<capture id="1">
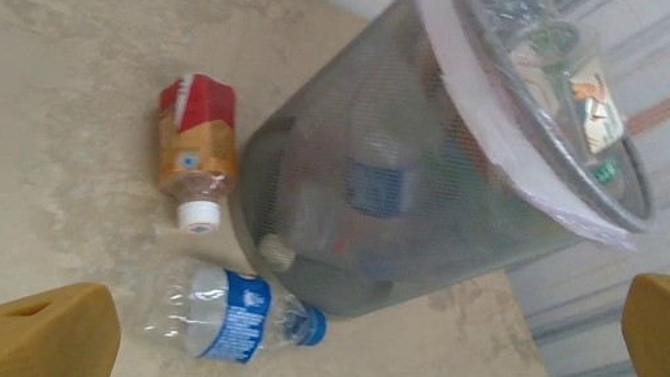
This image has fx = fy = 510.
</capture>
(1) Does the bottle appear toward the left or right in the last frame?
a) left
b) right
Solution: a) left
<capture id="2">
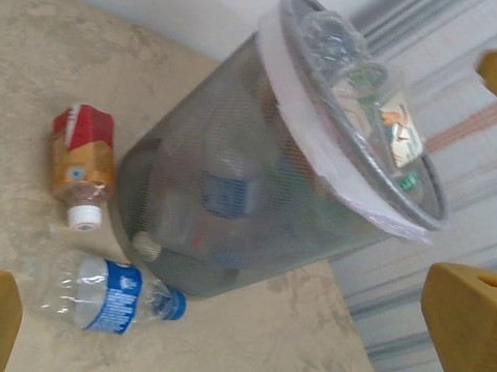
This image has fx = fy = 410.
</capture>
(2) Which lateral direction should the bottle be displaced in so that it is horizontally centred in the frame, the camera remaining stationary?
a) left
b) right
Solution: b) right
